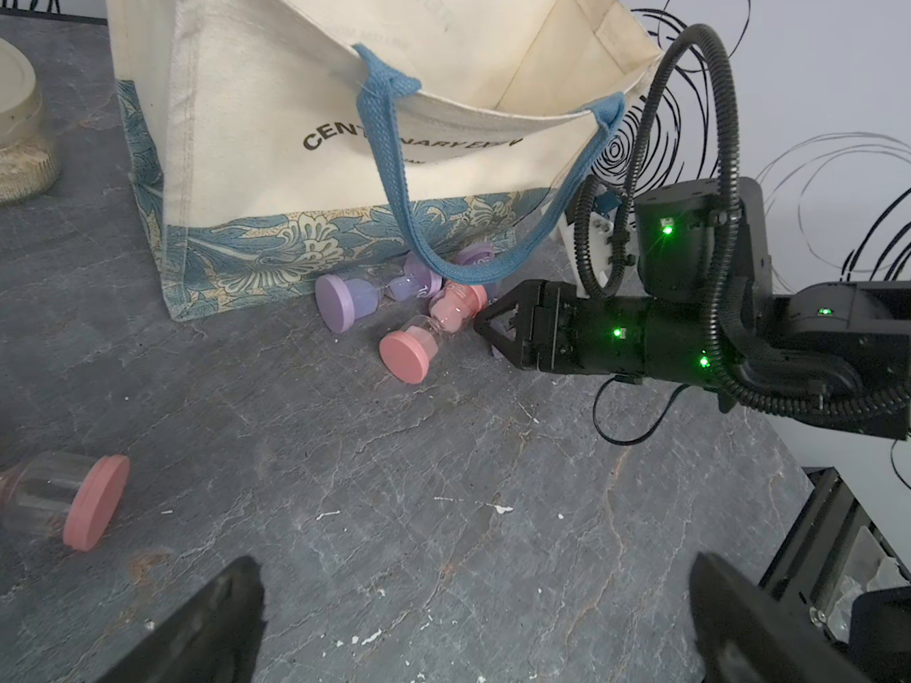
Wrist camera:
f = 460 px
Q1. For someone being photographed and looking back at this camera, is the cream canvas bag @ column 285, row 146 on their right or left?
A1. right

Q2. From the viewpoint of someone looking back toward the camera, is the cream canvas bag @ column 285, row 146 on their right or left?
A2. right

